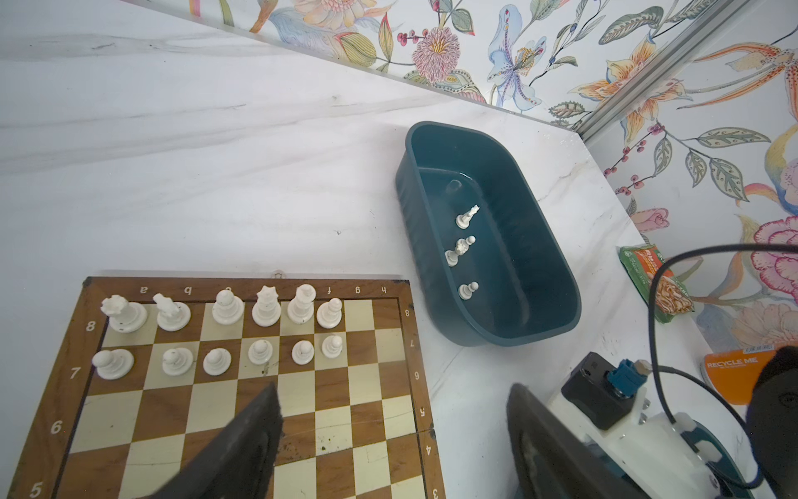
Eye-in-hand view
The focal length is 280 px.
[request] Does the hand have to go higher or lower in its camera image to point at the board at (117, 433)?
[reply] down
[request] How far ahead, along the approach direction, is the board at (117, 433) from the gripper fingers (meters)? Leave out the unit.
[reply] 0.037
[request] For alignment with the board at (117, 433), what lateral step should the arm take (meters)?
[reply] 0.156 left
